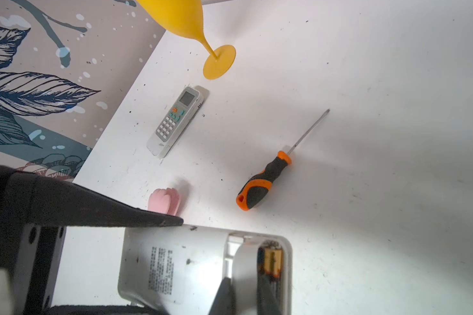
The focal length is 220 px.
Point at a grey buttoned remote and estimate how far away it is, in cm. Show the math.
Pixel: (186, 105)
Edges: (152, 153), (197, 90)
Size in the image = √((197 − 152)² + (153 − 90)²) = 77 px
Real size ≈ 13.3 cm
Depth = focal length × real size / size in the image = 220 × 13.3 / 77 = 38.0 cm
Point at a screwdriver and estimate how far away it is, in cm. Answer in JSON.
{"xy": [255, 190], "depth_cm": 24.7}
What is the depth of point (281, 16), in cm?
37.3
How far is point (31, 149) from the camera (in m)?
0.519
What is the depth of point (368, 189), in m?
0.211
